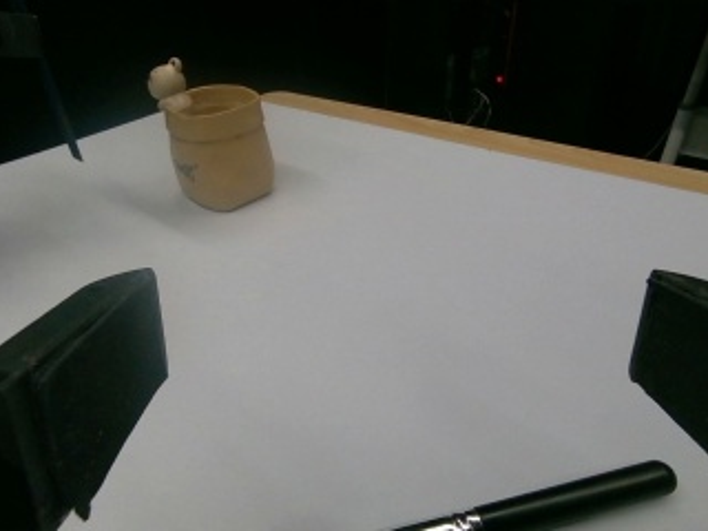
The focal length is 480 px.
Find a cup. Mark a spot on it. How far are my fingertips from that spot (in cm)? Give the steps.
Where the fingertips would meet: at (390, 302), depth: about 11.2 cm
Cup: at (217, 151), depth: about 34.2 cm
Ahead = object depth - fingertip depth = 34.2 - 11.2 = 23.0 cm
Right of the fingertips: about -10.5 cm
Down from the fingertips: about -9.1 cm
Straight-line distance = sqrt(ahead^2 + right^2 + down^2) = sqrt(23.0^2 + (-10.5)^2 + (-9.1)^2) = 26.9 cm
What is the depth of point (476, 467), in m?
0.184
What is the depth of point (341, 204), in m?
0.367
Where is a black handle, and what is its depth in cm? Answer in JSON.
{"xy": [560, 498], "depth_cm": 15.9}
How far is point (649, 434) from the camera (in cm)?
19.1
